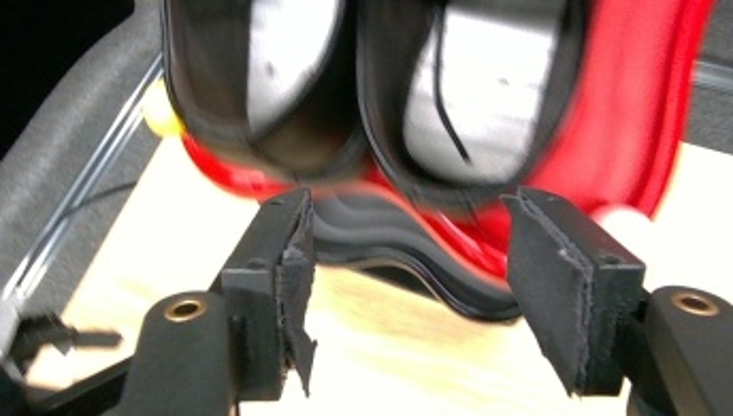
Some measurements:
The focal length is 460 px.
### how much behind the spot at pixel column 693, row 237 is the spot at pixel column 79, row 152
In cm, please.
Estimated 96.2 centimetres.

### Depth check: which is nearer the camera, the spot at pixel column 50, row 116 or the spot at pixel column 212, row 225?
The spot at pixel column 212, row 225 sits closer.

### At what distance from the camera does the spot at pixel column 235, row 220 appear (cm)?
It's 61.8 centimetres away.

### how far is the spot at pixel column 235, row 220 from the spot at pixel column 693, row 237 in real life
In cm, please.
Around 55.4 centimetres, point to point.

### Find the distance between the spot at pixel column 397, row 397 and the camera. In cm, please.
About 52.2 centimetres.

